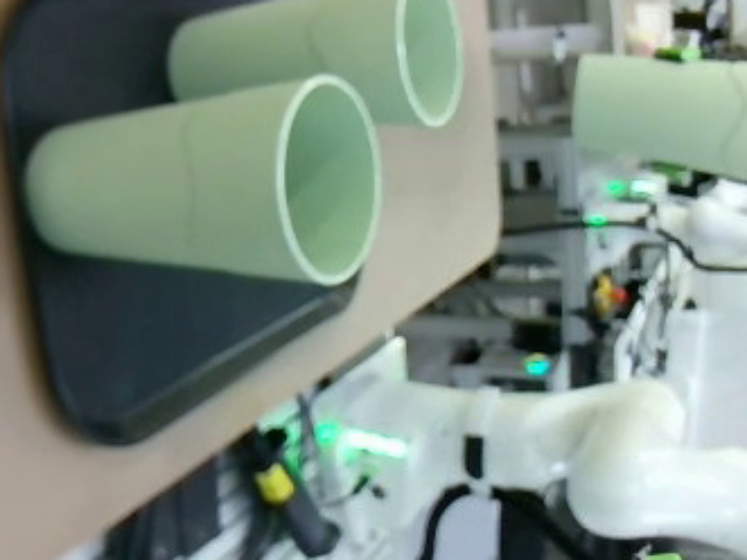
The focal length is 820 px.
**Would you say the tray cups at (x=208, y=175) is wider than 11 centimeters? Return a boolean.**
False

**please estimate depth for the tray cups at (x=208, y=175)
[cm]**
Looking through the camera, the tray cups at (x=208, y=175) is about 31.9 centimeters away.

